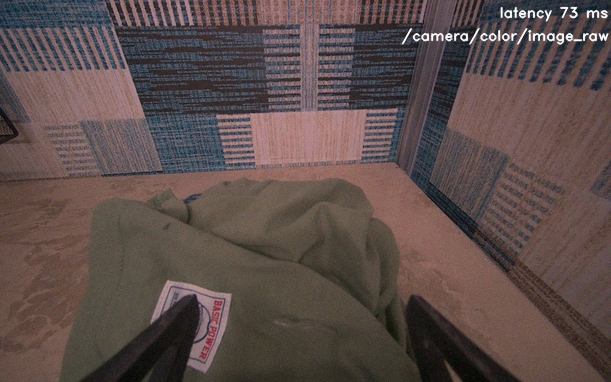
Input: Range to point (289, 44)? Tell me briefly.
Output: I'd estimate 403 millimeters.
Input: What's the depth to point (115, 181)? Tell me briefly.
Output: I'd say 438 millimeters.
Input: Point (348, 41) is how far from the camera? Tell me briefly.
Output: About 408 millimeters.
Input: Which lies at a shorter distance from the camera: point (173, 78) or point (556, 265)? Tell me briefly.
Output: I'd say point (556, 265).
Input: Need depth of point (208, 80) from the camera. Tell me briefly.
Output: It's roughly 420 millimeters from the lens.
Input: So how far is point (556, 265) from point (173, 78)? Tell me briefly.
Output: About 632 millimeters.
